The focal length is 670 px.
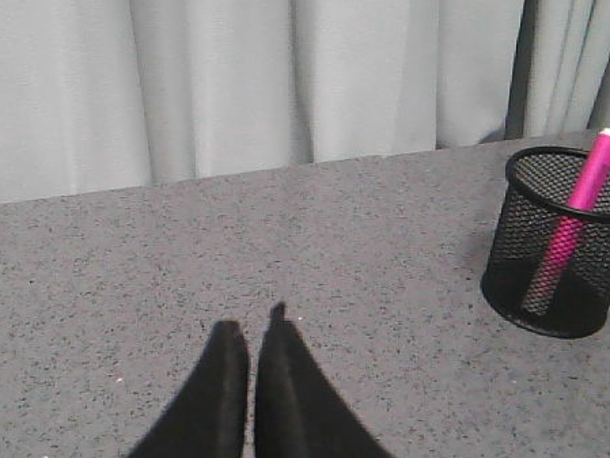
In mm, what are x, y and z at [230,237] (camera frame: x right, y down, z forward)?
(-59, 6, 526)

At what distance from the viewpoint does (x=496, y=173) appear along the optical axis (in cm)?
63.8

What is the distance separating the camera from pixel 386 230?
1.803 ft

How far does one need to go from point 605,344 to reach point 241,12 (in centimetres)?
35.2

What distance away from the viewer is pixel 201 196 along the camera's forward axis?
0.574 metres

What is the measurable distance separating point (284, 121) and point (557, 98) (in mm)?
292

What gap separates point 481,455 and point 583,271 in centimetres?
13.2

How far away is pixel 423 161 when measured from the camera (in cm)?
65.2

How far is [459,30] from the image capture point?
0.648 meters

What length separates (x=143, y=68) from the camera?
1.784 ft

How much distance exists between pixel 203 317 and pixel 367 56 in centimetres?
28.2

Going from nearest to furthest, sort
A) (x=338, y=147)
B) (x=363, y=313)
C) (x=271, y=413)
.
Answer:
(x=271, y=413)
(x=363, y=313)
(x=338, y=147)

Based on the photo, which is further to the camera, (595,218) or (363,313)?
(363,313)

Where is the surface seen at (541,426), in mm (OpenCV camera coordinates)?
(130, 108, 394)

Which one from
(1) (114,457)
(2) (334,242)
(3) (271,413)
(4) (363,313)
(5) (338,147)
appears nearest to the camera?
(3) (271,413)

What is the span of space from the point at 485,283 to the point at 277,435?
422 millimetres

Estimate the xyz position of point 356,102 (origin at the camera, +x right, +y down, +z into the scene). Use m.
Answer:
(0.048, -0.116, 0.615)

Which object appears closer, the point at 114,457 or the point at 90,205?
the point at 114,457

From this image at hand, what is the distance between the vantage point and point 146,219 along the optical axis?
538 millimetres

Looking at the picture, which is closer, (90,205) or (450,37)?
(90,205)

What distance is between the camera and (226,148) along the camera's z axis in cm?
59.3

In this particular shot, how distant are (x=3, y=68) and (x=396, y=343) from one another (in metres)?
0.359

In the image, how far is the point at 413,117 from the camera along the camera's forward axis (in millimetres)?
646
